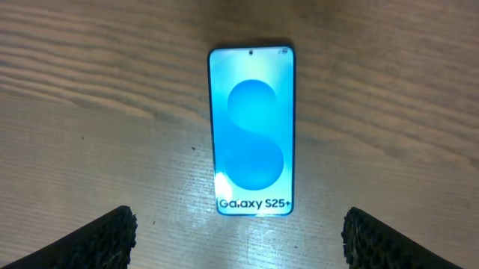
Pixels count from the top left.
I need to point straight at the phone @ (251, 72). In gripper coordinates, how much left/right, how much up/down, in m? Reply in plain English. You'd move 0.010 meters to the right and 0.029 meters up.
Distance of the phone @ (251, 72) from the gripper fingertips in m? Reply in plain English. About 0.142 meters.
